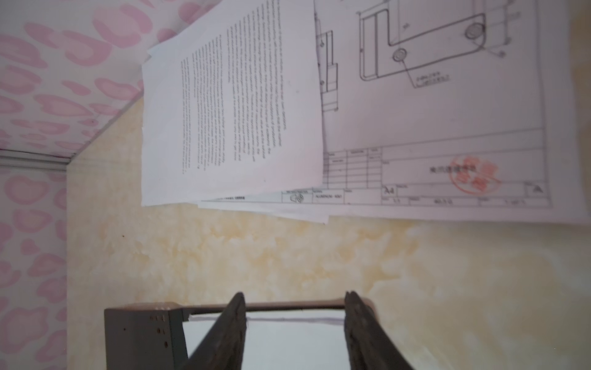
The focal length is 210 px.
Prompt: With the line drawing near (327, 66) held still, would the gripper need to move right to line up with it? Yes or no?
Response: Yes.

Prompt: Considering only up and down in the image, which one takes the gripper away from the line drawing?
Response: Down.

